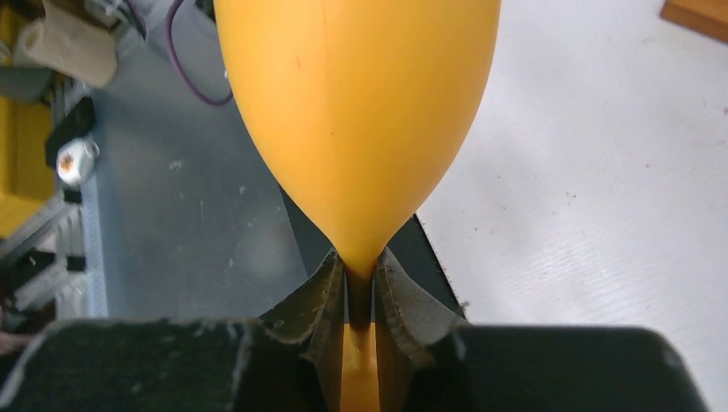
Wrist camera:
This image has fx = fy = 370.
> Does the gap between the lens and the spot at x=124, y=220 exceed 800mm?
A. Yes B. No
B. No
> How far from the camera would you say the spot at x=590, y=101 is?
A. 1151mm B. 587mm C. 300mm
C. 300mm
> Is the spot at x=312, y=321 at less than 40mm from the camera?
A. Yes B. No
B. No
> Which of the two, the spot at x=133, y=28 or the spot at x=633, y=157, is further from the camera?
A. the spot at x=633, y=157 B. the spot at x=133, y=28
B. the spot at x=133, y=28
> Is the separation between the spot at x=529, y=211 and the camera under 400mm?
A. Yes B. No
A. Yes
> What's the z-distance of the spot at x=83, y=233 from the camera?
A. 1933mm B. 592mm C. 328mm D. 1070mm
B. 592mm
